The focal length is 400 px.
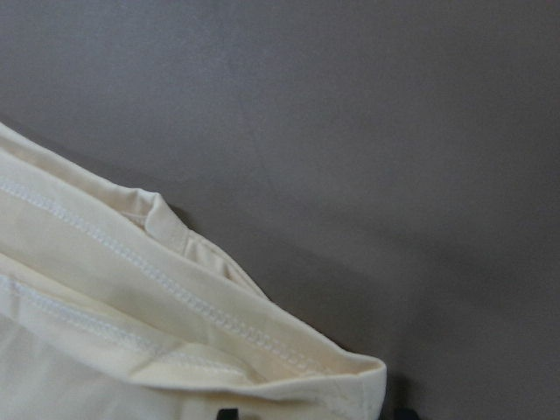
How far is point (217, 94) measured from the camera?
178mm

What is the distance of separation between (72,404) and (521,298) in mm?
191

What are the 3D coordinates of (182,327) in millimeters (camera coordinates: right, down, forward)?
(-41, 50, 170)

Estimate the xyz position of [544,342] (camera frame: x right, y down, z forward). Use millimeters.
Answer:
(93, 47, 142)

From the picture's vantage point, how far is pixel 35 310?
0.602ft

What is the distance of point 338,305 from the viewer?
160 mm

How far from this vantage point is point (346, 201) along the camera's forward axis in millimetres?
162

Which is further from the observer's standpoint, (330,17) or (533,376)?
(330,17)

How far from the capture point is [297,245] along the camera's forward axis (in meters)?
0.17

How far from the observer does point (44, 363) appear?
0.19 metres

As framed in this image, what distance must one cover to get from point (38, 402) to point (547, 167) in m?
0.23

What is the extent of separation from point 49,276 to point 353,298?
0.454 feet

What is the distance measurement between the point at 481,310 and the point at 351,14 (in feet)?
0.41

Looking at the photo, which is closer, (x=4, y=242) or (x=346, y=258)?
(x=346, y=258)

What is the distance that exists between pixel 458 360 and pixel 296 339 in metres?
0.06

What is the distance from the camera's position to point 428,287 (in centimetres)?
15.3

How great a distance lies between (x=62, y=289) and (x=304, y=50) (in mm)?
150

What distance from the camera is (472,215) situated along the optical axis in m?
0.15

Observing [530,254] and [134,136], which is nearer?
[530,254]

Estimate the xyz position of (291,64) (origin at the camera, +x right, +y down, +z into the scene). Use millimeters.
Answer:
(5, -61, 170)

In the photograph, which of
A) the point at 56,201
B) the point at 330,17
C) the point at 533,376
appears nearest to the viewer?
the point at 533,376

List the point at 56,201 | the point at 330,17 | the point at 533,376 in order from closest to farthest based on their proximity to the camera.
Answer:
1. the point at 533,376
2. the point at 330,17
3. the point at 56,201

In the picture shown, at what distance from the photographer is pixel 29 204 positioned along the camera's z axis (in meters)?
0.19
